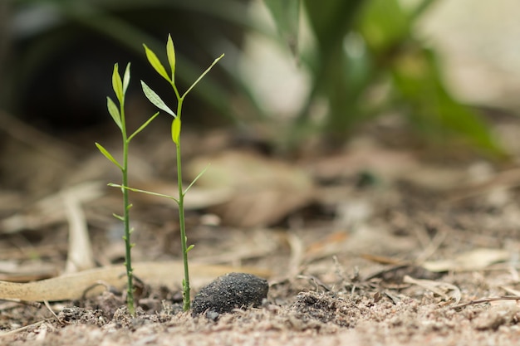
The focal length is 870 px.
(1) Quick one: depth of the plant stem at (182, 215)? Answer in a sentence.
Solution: From where the picture was taken, the plant stem at (182, 215) is about 0.383 m away.
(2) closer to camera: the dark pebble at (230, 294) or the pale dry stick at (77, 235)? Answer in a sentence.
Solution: Measured from the camera, the closer of the dark pebble at (230, 294) and the pale dry stick at (77, 235) is the dark pebble.
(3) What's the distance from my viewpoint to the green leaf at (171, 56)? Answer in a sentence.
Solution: The distance from the camera to the green leaf at (171, 56) is 0.374 m.
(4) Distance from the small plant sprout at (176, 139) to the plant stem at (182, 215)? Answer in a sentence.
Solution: Measured point to point, the plant stem at (182, 215) and the small plant sprout at (176, 139) are 0.035 m apart.
